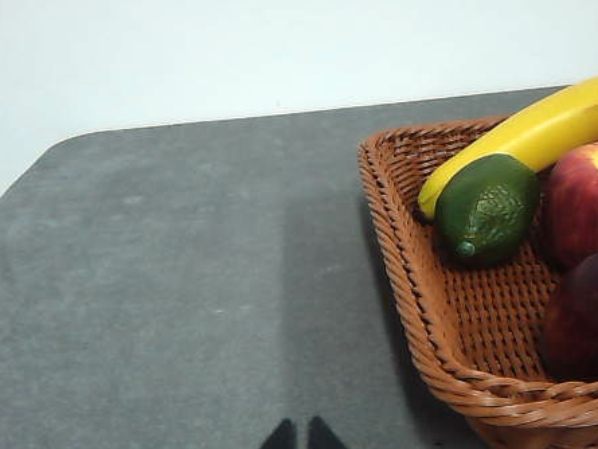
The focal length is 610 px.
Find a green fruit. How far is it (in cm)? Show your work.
Position in the image: (488, 202)
Opposite edges: (447, 183), (525, 235)
Size in pixels = sqrt((525 - 447)**2 + (235 - 183)**2) = 94 px
Actual size ~ 5.3 cm
Depth = focal length * actual size / size in pixels = 610 * 5.3 / 94 = 34.4 cm
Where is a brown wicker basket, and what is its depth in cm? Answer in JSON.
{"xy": [471, 321], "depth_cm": 32.8}
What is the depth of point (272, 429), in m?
0.287
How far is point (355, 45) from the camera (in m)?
0.670
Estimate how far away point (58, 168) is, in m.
0.626
